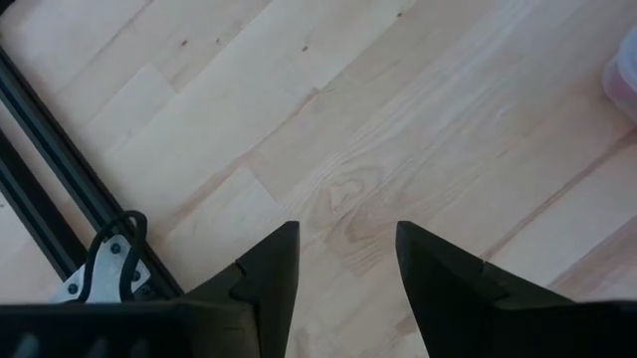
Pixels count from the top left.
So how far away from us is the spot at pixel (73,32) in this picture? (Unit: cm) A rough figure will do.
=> 32 centimetres.
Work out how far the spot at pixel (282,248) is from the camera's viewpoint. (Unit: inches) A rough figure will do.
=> 3 inches, roughly.
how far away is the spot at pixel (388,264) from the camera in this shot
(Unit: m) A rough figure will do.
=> Roughly 0.26 metres.
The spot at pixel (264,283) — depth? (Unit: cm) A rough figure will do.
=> 6 centimetres or so.
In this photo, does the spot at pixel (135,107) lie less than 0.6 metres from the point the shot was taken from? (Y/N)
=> Y
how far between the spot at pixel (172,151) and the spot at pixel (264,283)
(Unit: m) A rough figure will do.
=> Somewhere around 0.27 metres.
